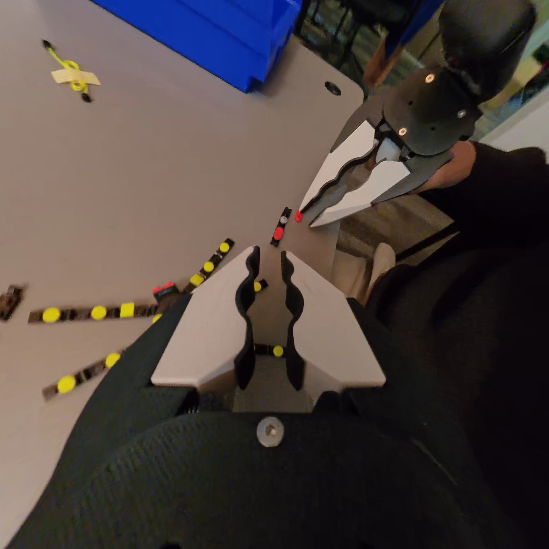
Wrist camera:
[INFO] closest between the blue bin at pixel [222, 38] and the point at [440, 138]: the point at [440, 138]
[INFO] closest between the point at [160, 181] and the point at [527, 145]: the point at [160, 181]
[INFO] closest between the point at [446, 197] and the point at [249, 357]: the point at [249, 357]
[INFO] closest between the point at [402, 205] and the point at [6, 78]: the point at [6, 78]
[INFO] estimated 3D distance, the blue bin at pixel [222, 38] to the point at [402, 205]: 1.713 meters
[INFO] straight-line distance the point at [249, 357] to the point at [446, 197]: 0.363 meters
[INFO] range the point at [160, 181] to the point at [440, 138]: 0.248 meters
